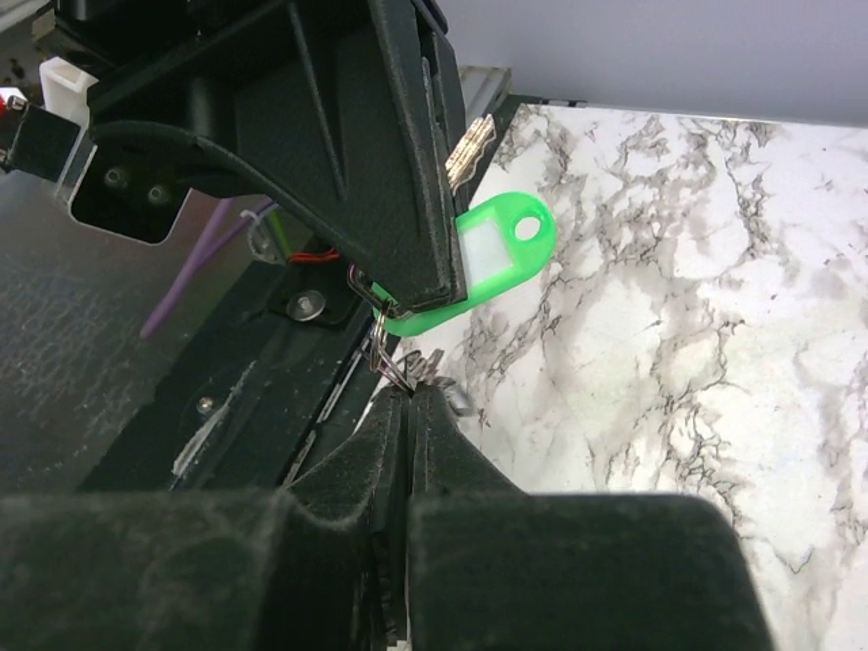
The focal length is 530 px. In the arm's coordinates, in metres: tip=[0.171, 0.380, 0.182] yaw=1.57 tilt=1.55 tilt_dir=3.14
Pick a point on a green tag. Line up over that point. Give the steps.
Green tag: pixel (507, 233)
Where the gripper would land: (417, 399)
Gap right in the image: about 0.026 m
Gap up in the image: about 0.012 m
Image right, in the arm's axes = (cos(yaw), sin(yaw)) = (cos(1.57), sin(1.57)) = (0.001, 1.000)
Image up, in the arm's axes = (-sin(yaw), cos(yaw)) = (-1.000, 0.001)
Move = gap right * image right + gap up * image up = 0.026 * (0.001, 1.000) + 0.012 * (-1.000, 0.001) = (-0.012, 0.026) m
New position = tip + move = (0.171, 0.380) + (-0.012, 0.026) = (0.159, 0.406) m
Distance to move = sqrt((-0.012)^2 + 0.026^2) = 0.029 m
Lined up to begin with (within 0.02 m)? 0.029 >= 0.02, so no
